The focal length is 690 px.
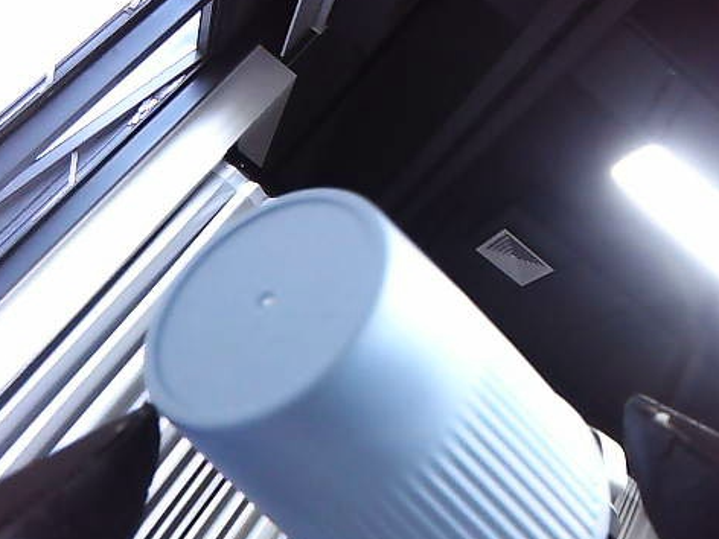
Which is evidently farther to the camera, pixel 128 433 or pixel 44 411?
pixel 44 411

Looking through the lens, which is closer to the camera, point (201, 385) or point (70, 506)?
point (70, 506)

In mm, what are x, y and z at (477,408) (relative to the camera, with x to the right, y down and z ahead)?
(21, 24, 119)

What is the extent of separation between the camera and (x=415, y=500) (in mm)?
118

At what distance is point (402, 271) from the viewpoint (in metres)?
0.118

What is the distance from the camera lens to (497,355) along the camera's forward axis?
129 millimetres

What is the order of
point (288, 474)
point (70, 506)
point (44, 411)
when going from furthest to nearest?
point (44, 411), point (288, 474), point (70, 506)

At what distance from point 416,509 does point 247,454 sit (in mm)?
31

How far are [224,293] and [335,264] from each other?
0.075ft

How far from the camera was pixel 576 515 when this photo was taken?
0.130 metres

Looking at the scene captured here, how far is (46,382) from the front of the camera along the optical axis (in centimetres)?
296.0

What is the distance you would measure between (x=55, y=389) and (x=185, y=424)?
315.4cm

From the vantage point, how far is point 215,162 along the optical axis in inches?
127.03

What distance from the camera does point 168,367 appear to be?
12.3 cm

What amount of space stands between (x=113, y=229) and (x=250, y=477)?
3.102m

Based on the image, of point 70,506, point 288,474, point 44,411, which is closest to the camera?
point 70,506

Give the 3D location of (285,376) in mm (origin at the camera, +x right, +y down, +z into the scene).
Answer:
(-12, 17, 111)

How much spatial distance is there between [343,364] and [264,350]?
15 mm

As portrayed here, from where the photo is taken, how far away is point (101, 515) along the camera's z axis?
0.332 ft

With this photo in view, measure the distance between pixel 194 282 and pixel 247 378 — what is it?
0.090 feet

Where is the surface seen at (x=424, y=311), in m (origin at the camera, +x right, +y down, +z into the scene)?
(0.011, 0.007, 0.118)

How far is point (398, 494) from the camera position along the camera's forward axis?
0.385 feet
